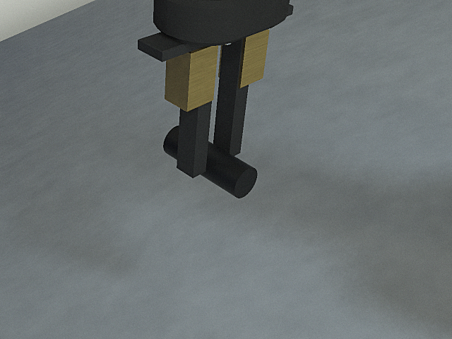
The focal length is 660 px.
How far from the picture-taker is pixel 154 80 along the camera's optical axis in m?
1.515

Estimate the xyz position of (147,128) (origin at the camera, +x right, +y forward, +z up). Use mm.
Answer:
(-141, 1188, 73)

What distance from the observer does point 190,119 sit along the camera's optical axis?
386mm

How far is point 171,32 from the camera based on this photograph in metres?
0.338

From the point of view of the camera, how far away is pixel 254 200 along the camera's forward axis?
0.756 m

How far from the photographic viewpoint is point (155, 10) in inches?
13.53

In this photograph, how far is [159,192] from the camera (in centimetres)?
89.4

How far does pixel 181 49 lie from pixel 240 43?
0.052m

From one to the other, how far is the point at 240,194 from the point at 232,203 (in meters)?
0.366

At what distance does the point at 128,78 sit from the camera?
1656 mm

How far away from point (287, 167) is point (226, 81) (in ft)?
1.339

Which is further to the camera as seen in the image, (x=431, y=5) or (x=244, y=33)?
(x=431, y=5)

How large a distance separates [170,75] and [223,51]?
0.044 meters

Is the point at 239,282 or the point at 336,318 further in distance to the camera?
the point at 239,282

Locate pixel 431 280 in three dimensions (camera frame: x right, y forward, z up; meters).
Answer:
(0.158, 0.508, -0.085)

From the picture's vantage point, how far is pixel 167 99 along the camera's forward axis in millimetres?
375

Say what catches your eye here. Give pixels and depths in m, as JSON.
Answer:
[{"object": "cylinder", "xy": [219, 167], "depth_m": 0.406}]

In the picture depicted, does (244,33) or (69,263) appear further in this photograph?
(69,263)
